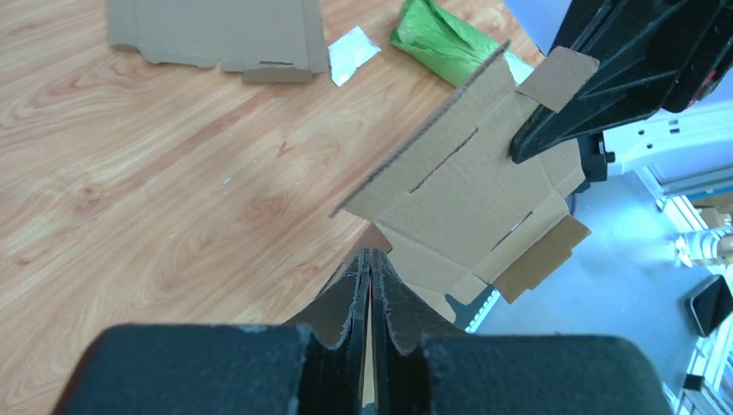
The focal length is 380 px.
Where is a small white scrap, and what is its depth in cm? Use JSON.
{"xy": [352, 49], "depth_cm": 50.9}
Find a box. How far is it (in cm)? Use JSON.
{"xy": [260, 36], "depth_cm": 45.3}
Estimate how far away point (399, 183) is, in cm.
15.1
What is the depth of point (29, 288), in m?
0.322
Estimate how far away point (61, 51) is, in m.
0.369
